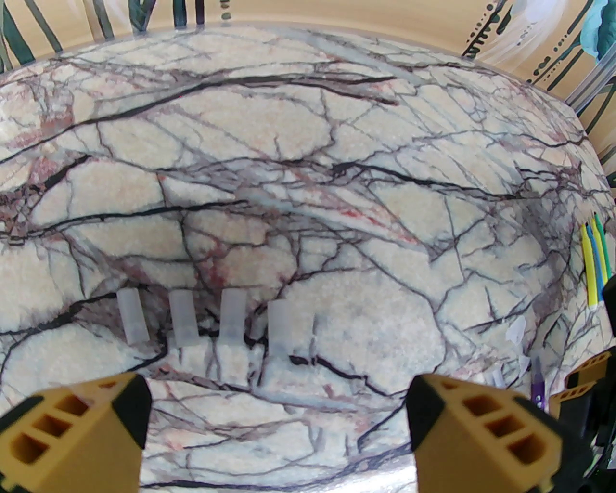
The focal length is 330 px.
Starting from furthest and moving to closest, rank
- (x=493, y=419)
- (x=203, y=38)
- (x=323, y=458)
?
(x=203, y=38) > (x=323, y=458) > (x=493, y=419)

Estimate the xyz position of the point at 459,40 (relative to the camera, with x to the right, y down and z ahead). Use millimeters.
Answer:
(282, -307, 363)

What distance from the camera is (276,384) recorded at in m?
0.191

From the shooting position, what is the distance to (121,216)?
0.707 feet

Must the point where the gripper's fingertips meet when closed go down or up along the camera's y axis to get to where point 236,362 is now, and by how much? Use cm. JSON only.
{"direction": "down", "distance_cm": 3.4}

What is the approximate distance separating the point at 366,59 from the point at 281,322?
0.968ft

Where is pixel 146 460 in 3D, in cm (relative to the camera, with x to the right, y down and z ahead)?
(-8.9, 15.0, 15.9)

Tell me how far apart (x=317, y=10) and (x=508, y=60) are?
0.370m

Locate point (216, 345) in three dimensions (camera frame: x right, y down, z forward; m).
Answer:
(-0.040, 0.069, 0.195)

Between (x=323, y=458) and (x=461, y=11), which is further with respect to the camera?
(x=461, y=11)

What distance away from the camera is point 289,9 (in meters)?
0.324

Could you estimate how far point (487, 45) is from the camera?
0.363 metres

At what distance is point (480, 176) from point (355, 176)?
0.483 ft

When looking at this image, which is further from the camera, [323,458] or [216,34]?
[216,34]

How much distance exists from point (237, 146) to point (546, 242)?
348 mm

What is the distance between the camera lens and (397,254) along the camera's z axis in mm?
233

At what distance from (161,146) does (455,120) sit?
0.998ft

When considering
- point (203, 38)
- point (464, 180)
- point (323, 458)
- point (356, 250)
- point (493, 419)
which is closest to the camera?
point (493, 419)

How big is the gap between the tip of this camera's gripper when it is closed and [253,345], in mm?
110

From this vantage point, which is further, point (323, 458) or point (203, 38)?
point (203, 38)

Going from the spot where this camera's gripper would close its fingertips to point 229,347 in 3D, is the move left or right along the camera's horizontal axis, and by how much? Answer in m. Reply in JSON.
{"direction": "left", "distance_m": 0.027}

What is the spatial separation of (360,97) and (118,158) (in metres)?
0.228

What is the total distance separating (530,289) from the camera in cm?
24.0

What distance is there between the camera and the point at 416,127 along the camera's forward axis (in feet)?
0.931

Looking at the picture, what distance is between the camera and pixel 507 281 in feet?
0.786

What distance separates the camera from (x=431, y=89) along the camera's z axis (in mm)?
313

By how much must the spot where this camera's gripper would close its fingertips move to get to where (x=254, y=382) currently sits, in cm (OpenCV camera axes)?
(-1.1, 4.7, 9.8)
